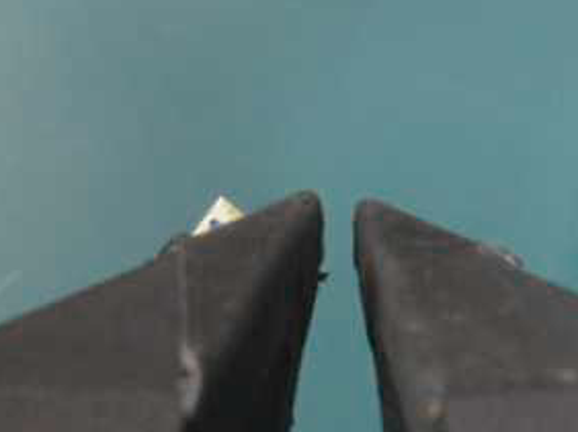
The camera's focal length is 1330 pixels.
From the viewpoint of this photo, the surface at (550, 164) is 0.288 m away.
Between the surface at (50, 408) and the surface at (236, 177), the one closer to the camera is the surface at (50, 408).
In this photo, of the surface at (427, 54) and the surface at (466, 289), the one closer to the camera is the surface at (466, 289).
